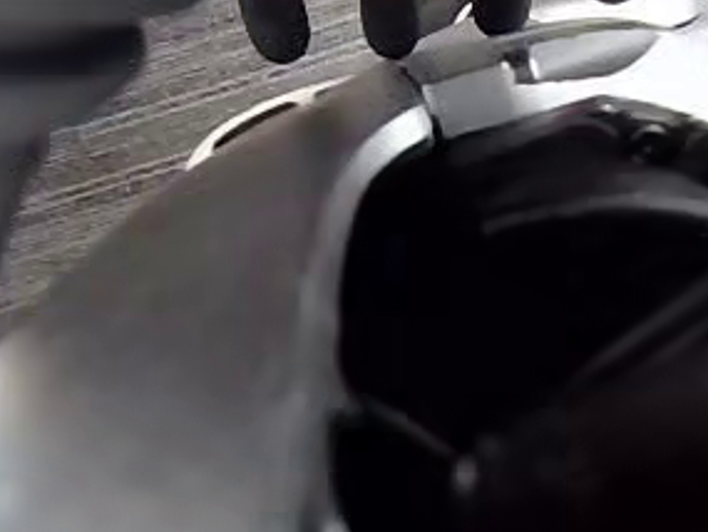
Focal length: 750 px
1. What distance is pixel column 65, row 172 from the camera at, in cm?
about 66.7 centimetres
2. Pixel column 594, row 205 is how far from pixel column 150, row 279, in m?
about 0.085 metres
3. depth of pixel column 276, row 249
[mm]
about 66 millimetres
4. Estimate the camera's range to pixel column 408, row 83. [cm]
about 11.0 centimetres
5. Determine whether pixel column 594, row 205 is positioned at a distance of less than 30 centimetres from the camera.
yep
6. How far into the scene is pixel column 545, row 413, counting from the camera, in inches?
about 2.2 inches
